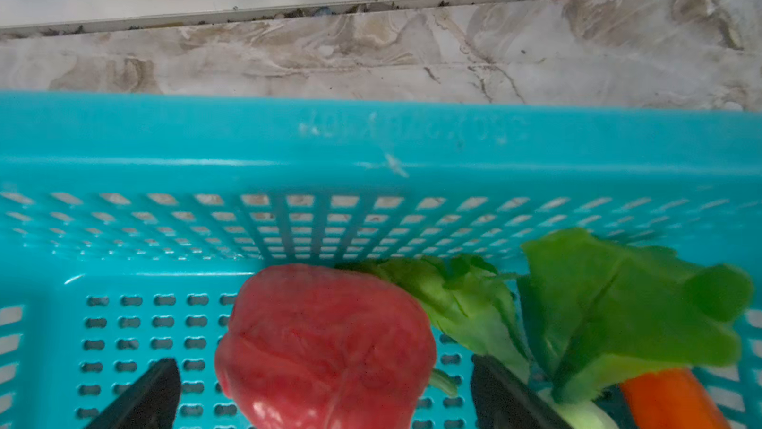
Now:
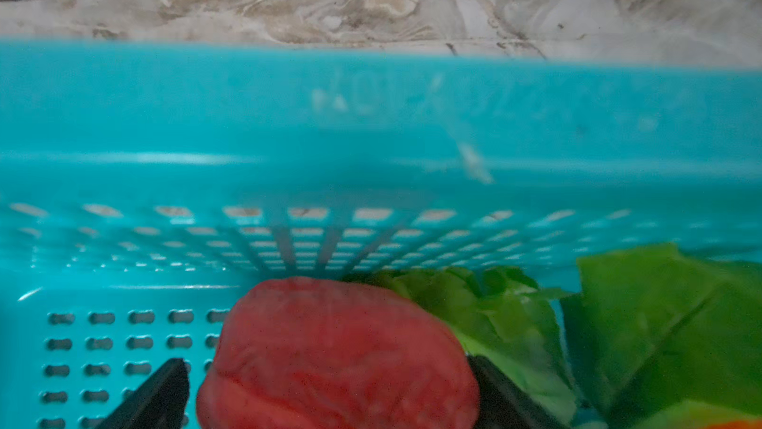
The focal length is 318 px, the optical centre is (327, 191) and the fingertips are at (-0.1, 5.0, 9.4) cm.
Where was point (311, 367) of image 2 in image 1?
[305, 326]
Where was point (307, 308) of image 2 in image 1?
[303, 282]
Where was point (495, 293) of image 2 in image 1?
[459, 275]
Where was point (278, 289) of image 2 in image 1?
[280, 271]
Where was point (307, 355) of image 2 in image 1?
[303, 317]
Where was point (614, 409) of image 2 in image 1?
[557, 371]
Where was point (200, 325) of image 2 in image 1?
[214, 307]
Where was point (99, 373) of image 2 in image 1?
[129, 347]
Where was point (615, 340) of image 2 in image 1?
[556, 313]
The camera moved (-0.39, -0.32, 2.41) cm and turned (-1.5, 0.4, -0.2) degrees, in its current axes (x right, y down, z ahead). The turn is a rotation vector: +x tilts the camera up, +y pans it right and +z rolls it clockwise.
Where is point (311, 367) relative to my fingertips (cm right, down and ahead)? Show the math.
In image 1: (305, 326)
Lens distortion: small
Corrected for the turn = (305, 326) rotated by (1.5, -0.4, 0.2) degrees = (303, 316)
Disparity in y = 316 - 367 = -51 px
Pixels from centre = 316 - 191 = 125 px
Depth = (focal length * move down - pixels from centre * move ahead) / disparity = (318 * (-0.32) - 125 * 2.41) / (-51) = (-101.76 - 301.25) / (-51) = -403.01 / (-51) = 7.9 cm
Right of the camera ≈ -0.4 cm
Down from the camera ≈ 4.1 cm
Offset = (right, down, depth) - fingertips = (-0.4, 4.1, 7.9) - (-0.1, 5.0, 9.4) = (-0.3, -0.9, -1.5) cm
Is that point where the fingertips would close? maybe
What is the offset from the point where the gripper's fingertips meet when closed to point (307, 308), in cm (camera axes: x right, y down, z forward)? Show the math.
In image 1: (303, 282)
Lens distortion: small
Corrected for the turn = (303, 282) rotated by (1.5, -0.4, 0.2) degrees = (301, 273)
Disparity in y = 273 - 308 = -35 px
Pixels from centre = 273 - 191 = 82 px
Depth = (focal length * move down - pixels from centre * move ahead) / disparity = (318 * (-0.32) - 82 * 2.41) / (-35) = (-101.76 - 197.62) / (-35) = -299.38 / (-35) = 8.6 cm
Right of the camera ≈ -0.5 cm
Down from the camera ≈ 2.9 cm
Offset = (right, down, depth) - fingertips = (-0.5, 2.9, 8.6) - (-0.1, 5.0, 9.4) = (-0.4, -2.1, -0.8) cm
Is that point where the fingertips would close? no
